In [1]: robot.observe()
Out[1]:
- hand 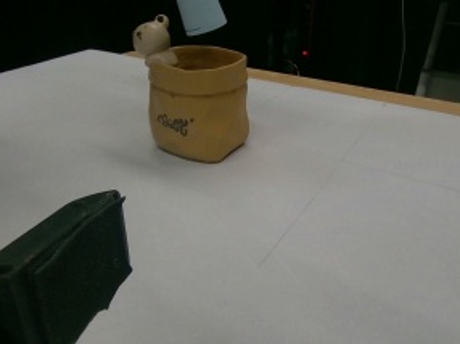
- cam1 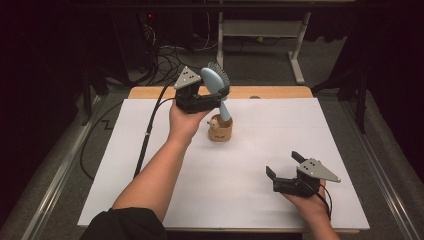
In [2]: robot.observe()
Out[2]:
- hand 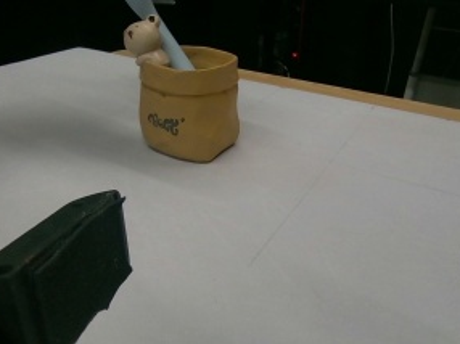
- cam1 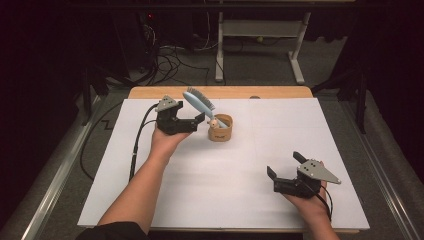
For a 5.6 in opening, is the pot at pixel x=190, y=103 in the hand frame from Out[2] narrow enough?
Yes.

